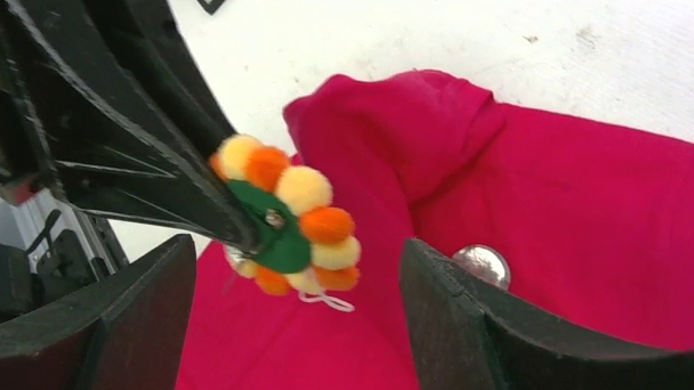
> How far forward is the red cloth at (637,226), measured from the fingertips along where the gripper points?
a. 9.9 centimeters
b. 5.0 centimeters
a. 9.9 centimeters
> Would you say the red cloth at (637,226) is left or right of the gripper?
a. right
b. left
a. right
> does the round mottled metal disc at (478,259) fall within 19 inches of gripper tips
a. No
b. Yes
b. Yes
